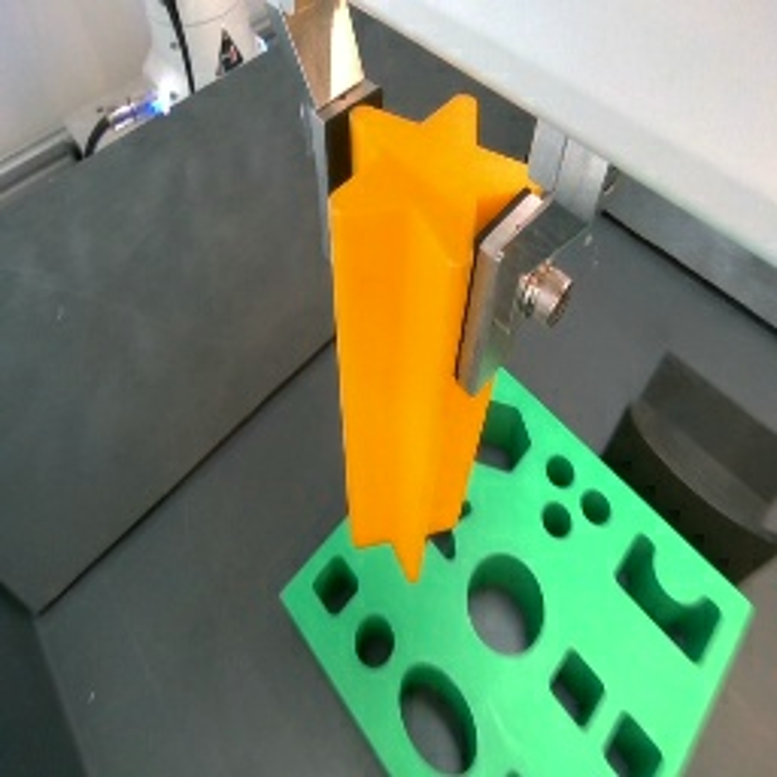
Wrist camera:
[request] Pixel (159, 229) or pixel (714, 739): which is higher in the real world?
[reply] Pixel (159, 229).
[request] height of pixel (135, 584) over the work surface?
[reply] About 0.0cm.
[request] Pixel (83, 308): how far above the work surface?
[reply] About 11.3cm.
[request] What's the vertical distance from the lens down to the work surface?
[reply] About 38.5cm.
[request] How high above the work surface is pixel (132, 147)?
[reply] About 16.1cm.
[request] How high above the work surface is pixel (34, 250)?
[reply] About 15.1cm.
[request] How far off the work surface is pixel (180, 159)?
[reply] About 14.3cm.
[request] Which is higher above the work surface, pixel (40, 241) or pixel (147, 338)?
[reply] Pixel (40, 241).
